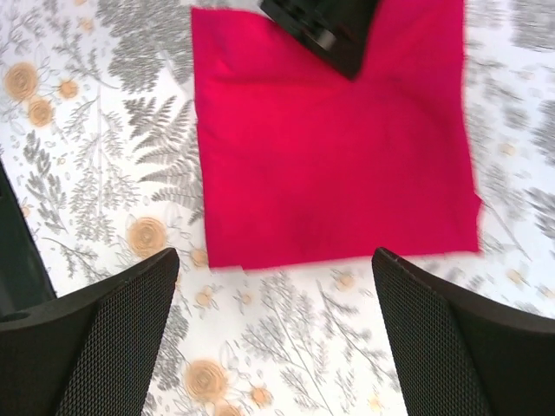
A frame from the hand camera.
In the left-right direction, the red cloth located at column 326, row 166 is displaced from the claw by 4.2 centimeters to the right.
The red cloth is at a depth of 29.1 centimeters.
